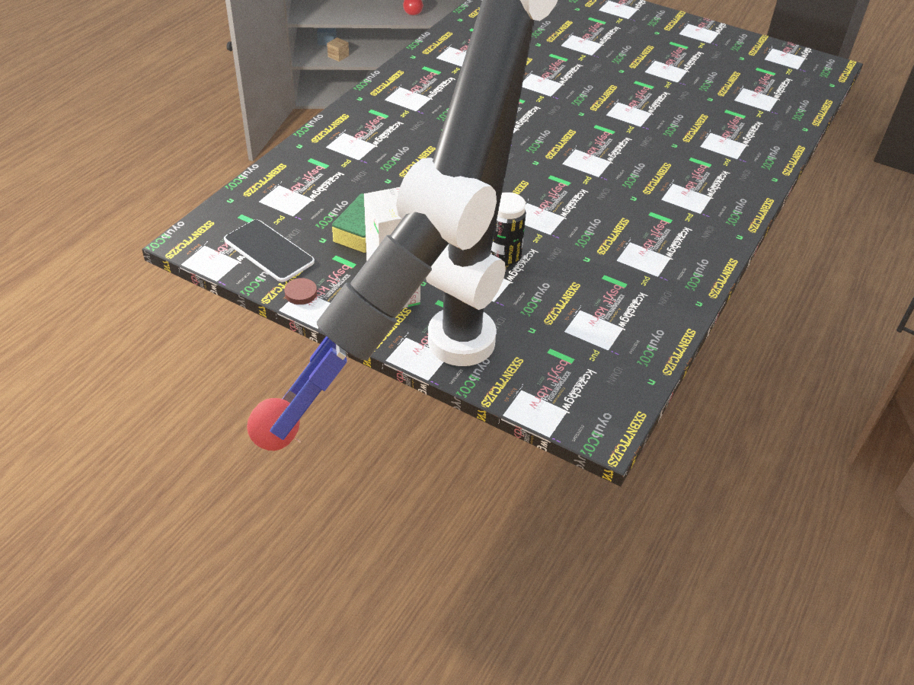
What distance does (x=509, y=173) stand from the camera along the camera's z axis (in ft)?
6.035

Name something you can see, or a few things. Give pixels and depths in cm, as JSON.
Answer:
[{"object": "phone", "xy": [269, 250], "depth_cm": 164.5}]

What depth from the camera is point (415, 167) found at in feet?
3.650

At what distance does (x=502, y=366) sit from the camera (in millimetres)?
1487

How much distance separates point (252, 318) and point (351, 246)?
0.885 meters

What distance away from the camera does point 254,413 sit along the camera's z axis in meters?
1.148

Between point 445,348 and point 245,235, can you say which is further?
point 245,235

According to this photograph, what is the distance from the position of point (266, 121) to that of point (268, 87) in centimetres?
10.5

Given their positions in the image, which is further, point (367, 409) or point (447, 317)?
point (367, 409)

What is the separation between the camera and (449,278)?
1.380 meters

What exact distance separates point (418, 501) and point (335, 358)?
1.046 meters

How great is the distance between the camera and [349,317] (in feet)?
3.650

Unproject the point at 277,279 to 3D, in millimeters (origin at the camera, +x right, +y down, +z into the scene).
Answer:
(-301, -105, 1602)

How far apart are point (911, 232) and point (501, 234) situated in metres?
1.766

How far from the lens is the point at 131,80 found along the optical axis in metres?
3.251

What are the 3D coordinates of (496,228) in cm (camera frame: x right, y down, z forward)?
(6.7, -19.0, 159.4)

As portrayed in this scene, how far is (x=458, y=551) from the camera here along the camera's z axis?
2.012 meters

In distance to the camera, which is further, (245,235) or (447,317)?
(245,235)
